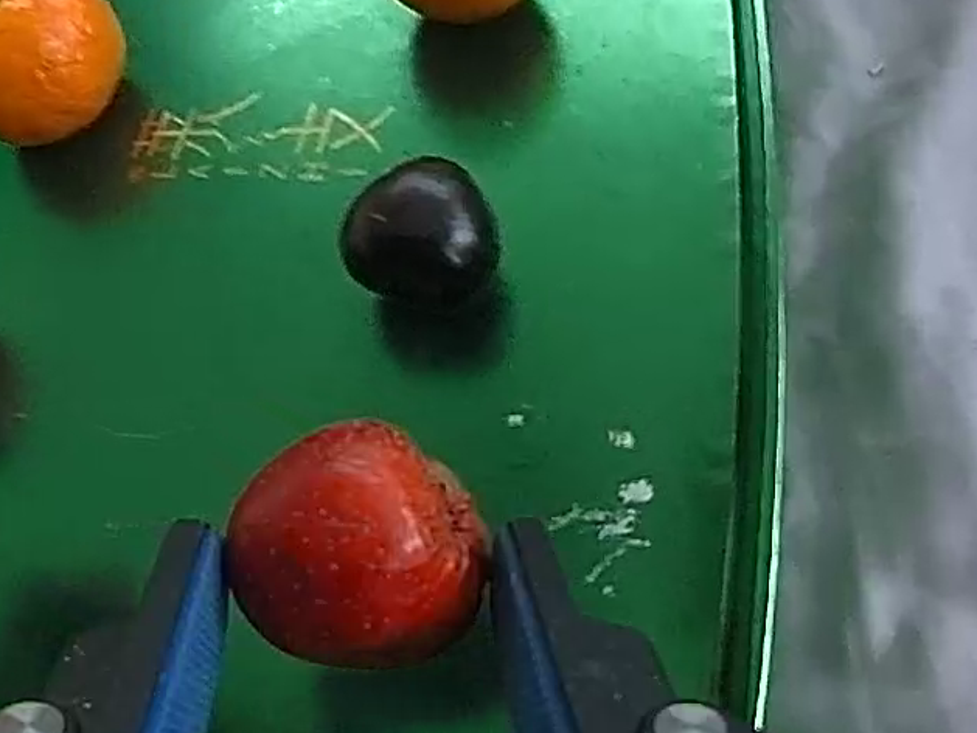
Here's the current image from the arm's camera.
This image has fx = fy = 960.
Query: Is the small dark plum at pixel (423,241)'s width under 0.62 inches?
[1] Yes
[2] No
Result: [2] No
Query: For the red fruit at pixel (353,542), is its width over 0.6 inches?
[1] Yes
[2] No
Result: [1] Yes
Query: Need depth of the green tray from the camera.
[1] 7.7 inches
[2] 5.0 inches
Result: [1] 7.7 inches
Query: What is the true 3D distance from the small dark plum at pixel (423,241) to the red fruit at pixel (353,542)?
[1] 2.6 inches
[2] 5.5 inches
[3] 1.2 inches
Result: [1] 2.6 inches
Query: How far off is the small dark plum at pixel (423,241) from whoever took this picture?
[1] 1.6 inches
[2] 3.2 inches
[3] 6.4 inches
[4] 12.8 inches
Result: [3] 6.4 inches
